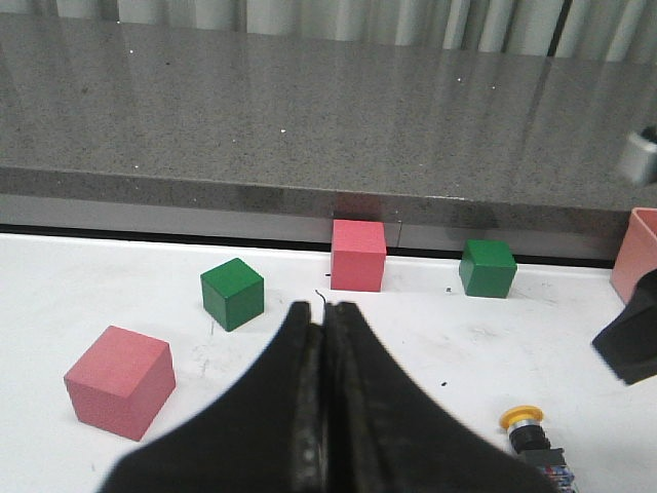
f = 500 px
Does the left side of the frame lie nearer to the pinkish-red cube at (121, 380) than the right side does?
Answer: yes
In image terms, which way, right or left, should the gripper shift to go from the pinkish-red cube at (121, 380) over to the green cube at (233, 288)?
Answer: right
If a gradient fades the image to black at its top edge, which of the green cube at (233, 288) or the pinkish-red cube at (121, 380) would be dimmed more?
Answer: the green cube
